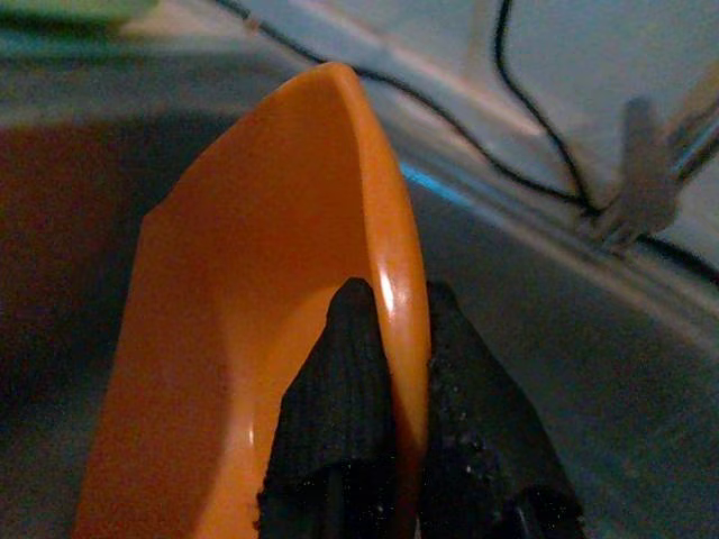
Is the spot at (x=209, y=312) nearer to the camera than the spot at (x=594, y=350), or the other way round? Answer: the spot at (x=209, y=312)
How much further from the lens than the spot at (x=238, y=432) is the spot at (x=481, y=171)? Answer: 5 inches
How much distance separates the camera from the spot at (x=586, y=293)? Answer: 11 inches
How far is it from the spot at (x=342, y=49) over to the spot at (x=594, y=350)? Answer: 11 inches
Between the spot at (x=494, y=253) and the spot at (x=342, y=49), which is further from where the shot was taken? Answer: the spot at (x=342, y=49)
